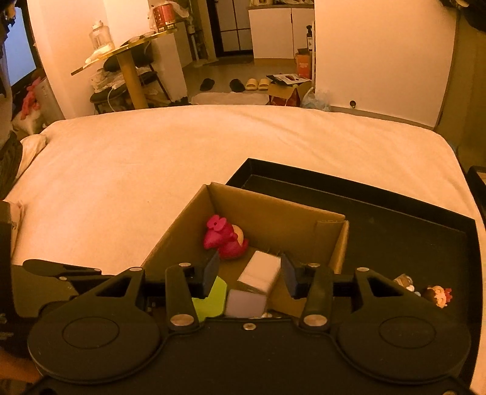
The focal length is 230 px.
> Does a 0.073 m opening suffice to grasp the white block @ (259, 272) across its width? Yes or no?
Yes.
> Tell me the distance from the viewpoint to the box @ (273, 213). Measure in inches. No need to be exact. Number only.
9
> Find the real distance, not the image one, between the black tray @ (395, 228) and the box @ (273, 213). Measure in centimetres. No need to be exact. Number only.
20
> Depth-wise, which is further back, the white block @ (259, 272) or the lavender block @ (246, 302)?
white block
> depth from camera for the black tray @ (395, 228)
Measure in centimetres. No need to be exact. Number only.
28
